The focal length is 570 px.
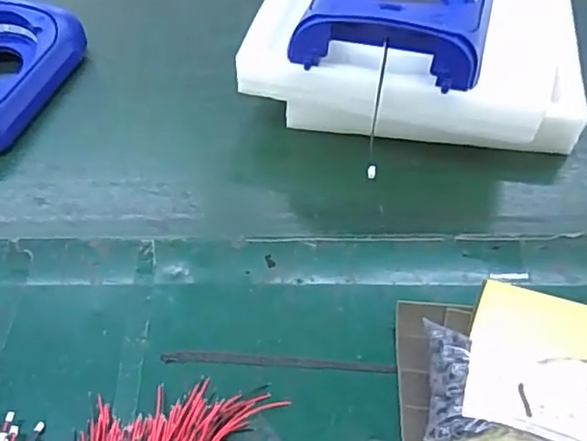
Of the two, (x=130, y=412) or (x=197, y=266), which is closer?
(x=130, y=412)

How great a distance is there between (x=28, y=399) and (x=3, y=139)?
1.013ft

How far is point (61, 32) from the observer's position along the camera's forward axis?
674 mm

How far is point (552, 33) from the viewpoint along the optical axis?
0.639 meters

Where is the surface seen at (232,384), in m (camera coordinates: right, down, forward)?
(-0.050, 0.131, 0.440)

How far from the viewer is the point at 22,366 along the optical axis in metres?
0.438

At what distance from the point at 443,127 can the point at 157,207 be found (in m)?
0.282

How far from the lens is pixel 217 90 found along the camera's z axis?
2.224 ft

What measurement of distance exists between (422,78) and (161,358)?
0.342 metres

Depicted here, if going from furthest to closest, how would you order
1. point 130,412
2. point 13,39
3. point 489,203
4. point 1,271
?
point 13,39 > point 489,203 > point 1,271 > point 130,412

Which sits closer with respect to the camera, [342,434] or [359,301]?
[342,434]

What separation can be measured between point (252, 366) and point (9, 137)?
378mm

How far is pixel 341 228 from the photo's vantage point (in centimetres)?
54.9

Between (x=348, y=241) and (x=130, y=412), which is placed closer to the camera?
(x=130, y=412)

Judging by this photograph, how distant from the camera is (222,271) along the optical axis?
512 mm

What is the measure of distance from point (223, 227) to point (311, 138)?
0.469 ft

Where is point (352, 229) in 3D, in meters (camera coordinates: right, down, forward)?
(0.050, 0.011, 0.549)

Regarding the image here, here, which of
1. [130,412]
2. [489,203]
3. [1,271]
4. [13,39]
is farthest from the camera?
[13,39]

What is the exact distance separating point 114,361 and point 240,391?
10.8 cm

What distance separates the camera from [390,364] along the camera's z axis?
459 mm

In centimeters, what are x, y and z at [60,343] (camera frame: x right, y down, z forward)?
(-20.0, 10.5, 45.4)

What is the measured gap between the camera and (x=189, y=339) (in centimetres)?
46.5

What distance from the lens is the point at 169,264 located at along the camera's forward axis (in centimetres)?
51.4
